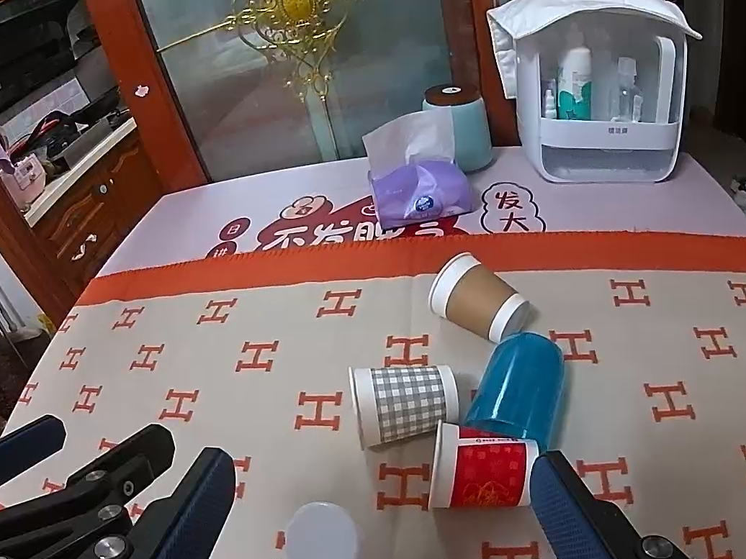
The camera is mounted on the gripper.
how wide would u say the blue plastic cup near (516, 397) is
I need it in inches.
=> 2.8 inches
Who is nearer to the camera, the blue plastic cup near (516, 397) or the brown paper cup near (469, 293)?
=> the blue plastic cup
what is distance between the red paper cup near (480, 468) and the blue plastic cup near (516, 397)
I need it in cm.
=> 7.0 centimeters
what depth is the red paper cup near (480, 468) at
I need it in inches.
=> 12.3 inches
